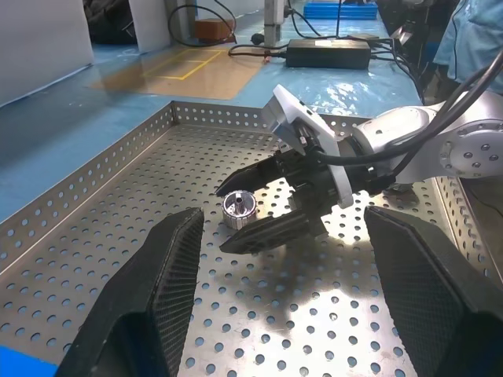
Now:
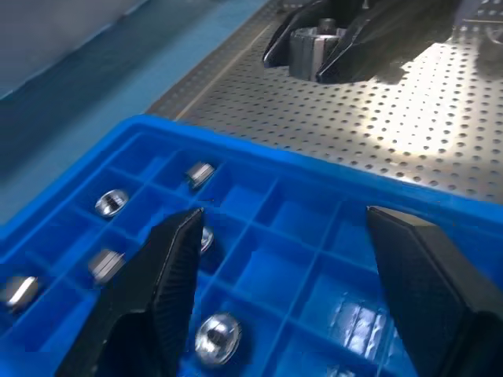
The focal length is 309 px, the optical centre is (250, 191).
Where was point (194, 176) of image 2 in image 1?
out of view
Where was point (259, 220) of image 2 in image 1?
out of view
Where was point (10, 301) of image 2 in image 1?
out of view
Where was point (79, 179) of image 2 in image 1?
out of view
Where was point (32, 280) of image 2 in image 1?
out of view
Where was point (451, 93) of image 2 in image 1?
hidden
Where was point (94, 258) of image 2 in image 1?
out of view
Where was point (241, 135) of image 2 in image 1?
hidden
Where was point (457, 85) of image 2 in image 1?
hidden
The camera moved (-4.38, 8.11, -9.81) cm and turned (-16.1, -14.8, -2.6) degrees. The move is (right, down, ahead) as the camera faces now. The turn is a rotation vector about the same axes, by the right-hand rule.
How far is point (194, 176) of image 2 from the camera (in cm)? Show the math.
Match in image 1: out of view, so can't triangulate
Depth by eye ≈ 28.0 cm
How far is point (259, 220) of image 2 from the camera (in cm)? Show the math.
Match in image 1: out of view, so can't triangulate
Depth by eye ≈ 24.6 cm
